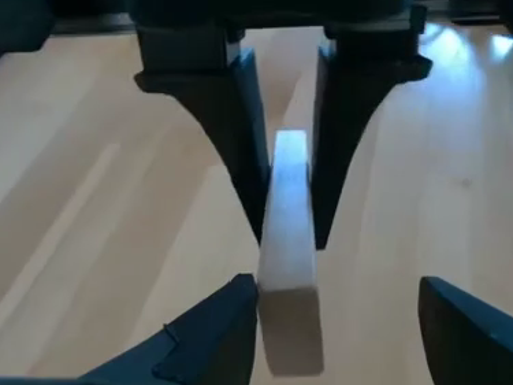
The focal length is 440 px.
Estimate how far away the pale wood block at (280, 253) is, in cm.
12.6
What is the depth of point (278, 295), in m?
0.114
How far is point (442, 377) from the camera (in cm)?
9.2
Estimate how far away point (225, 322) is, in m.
0.077
